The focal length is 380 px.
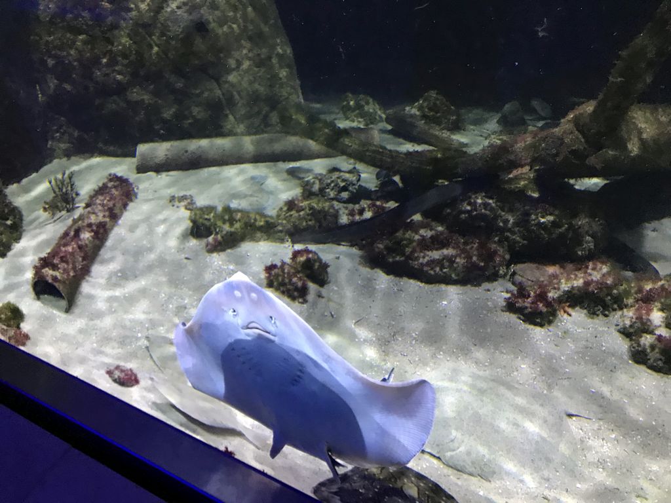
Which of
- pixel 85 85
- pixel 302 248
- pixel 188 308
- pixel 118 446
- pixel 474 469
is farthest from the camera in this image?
pixel 85 85

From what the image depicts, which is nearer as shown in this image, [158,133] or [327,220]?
[327,220]

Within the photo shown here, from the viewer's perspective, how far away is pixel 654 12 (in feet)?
15.3

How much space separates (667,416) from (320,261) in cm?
360

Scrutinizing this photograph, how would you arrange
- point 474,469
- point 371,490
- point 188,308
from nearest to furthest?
point 371,490 < point 474,469 < point 188,308

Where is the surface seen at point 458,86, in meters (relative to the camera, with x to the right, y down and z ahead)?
(3.60, -4.84, 11.03)

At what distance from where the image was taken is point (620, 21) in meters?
9.62

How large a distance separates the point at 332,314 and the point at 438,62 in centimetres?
1011

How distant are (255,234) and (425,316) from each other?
2440 millimetres

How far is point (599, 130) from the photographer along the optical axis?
489cm

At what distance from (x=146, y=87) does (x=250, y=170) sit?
8.80 ft

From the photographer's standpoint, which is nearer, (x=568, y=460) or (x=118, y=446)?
(x=118, y=446)

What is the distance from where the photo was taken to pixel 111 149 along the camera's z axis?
7.73 m

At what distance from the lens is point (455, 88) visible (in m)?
11.0

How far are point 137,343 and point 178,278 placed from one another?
1137 millimetres

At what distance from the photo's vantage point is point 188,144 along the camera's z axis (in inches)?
290

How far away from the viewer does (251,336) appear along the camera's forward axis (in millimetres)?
1444

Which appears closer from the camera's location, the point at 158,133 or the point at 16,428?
the point at 16,428

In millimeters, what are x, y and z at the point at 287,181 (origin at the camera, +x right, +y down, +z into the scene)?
(-883, -1280, 6895)

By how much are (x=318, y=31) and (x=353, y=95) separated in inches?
143

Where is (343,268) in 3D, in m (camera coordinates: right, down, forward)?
(0.10, 0.22, 4.89)

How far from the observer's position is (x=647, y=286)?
4.58m

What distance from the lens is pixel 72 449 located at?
173cm
